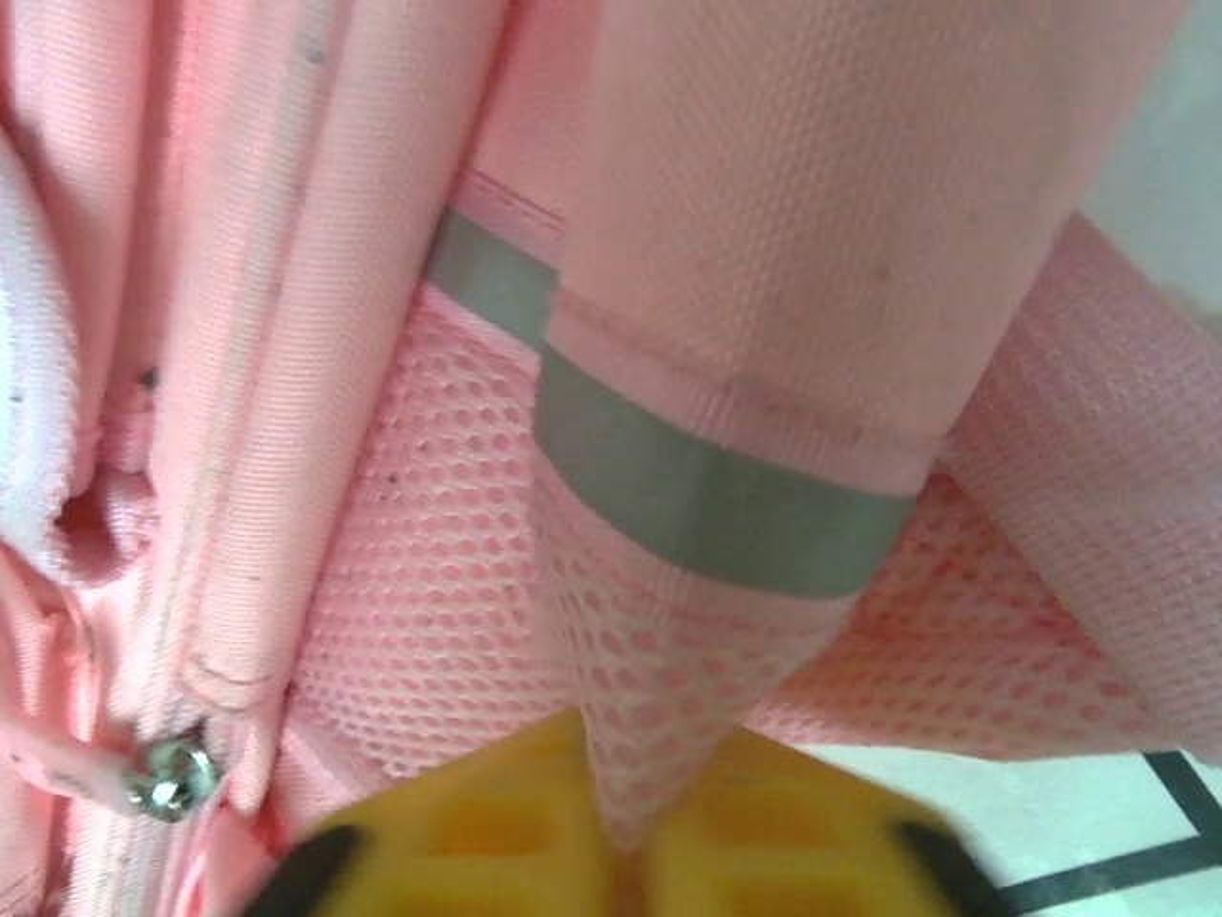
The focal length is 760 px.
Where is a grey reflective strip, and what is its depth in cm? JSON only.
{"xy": [739, 520], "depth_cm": 6.7}
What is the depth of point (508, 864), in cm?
6.3
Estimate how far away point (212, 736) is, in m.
0.113
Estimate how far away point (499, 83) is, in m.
0.087
